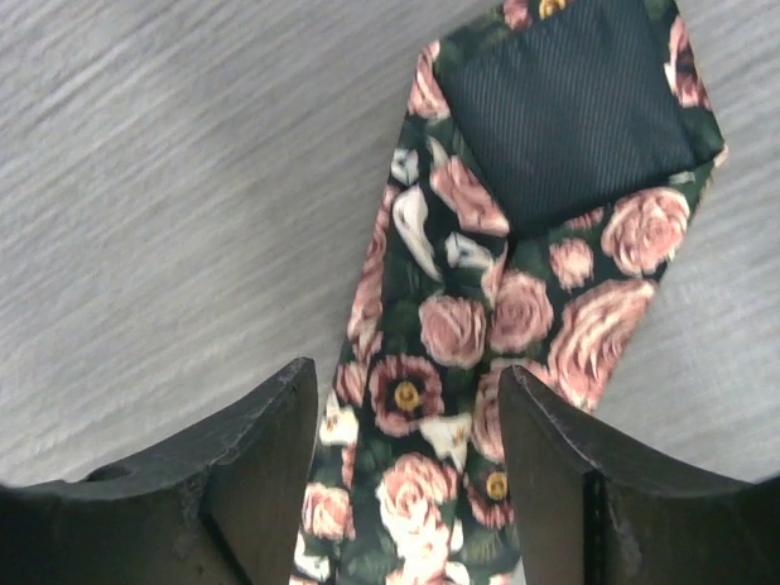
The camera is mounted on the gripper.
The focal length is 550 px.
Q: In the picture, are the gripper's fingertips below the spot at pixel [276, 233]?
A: Yes.
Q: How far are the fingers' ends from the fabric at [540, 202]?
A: Around 5.8 cm.
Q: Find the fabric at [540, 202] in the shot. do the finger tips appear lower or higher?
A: Lower.
